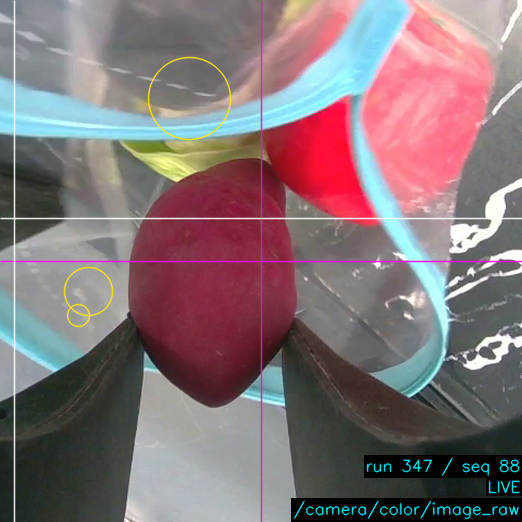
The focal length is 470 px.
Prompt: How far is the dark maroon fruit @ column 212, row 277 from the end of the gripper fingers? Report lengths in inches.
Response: ~1.3in

